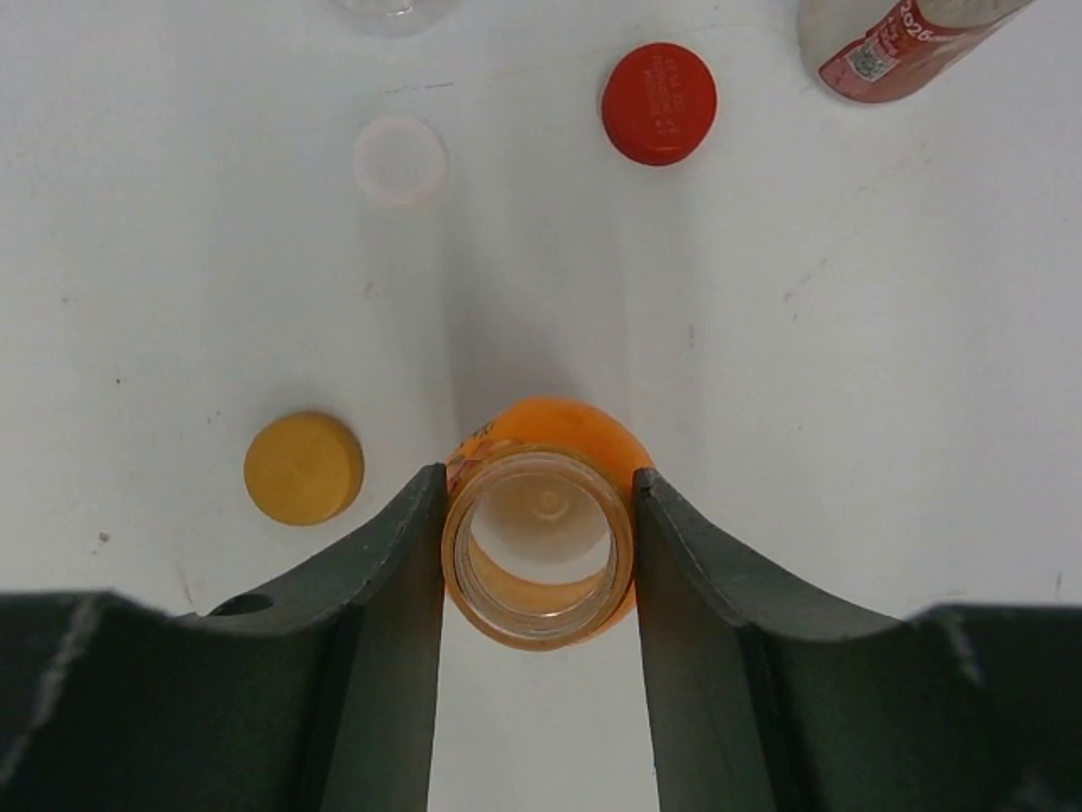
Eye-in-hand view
width of the red cap located at (660, 102)? Use a full sentence.
In reality, the red cap located at (660, 102) is 0.039 m wide.
Which of the orange bottle located at (538, 545) or the white cap located at (399, 156) is the shorter distance from the camera? Use a full sentence.
Comparing how far the orange bottle located at (538, 545) and the white cap located at (399, 156) are from the camera, the nearer is the orange bottle.
How far away does the red cap located at (660, 102) sit from the point where this was shot? Use a full sentence.
The distance between the lens and the red cap located at (660, 102) is 0.231 m.
I need the width of the white cap located at (399, 156). Use a full sentence.
Side to side, the width of the white cap located at (399, 156) is about 0.033 m.
